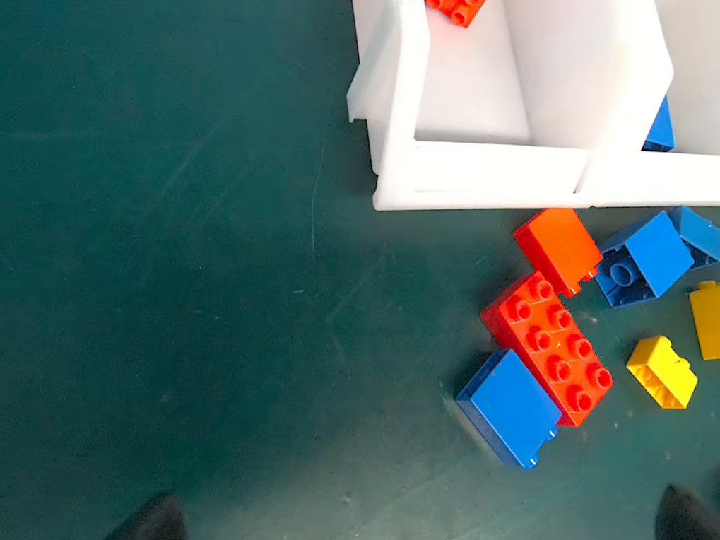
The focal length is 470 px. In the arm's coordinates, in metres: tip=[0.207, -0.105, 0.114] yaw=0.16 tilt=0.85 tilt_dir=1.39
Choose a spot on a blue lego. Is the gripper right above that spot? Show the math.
Blue lego: pixel (504, 400)
Spot straight below the gripper: (315, 448)
Offset right in the image ~ 0.079 m
Offset up in the image ~ 0.016 m
Image right, in the arm's axes = (cos(yaw), sin(yaw)) = (cos(0.16), sin(0.16)) = (0.987, 0.159)
Image up, in the arm's axes = (-sin(yaw), cos(yaw)) = (-0.159, 0.987)
Move = offset right * image right + offset up * image up = 0.079 * (0.987, 0.159) + 0.016 * (-0.159, 0.987) = (0.075, 0.028) m
Goal = tip + move = (0.207, -0.105) + (0.075, 0.028) = (0.282, -0.077) m
Distance to move = sqrt(0.075**2 + 0.028**2) = 0.080 m
Lined up (within 0.02 m)? 0.080 >= 0.02, so no
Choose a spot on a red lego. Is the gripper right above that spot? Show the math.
Red lego: pixel (528, 318)
Spot straight below the gripper: (315, 448)
Offset right in the image ~ 0.088 m
Offset up in the image ~ 0.049 m
Image right, in the arm's axes = (cos(yaw), sin(yaw)) = (cos(0.16), sin(0.16)) = (0.987, 0.159)
Image up, in the arm's axes = (-sin(yaw), cos(yaw)) = (-0.159, 0.987)
Move = offset right * image right + offset up * image up = 0.088 * (0.987, 0.159) + 0.049 * (-0.159, 0.987) = (0.079, 0.062) m
Goal = tip + move = (0.207, -0.105) + (0.079, 0.062) = (0.286, -0.043) m
Distance to move = sqrt(0.079**2 + 0.062**2) = 0.100 m
Lined up (within 0.02 m)? 0.100 >= 0.02, so no
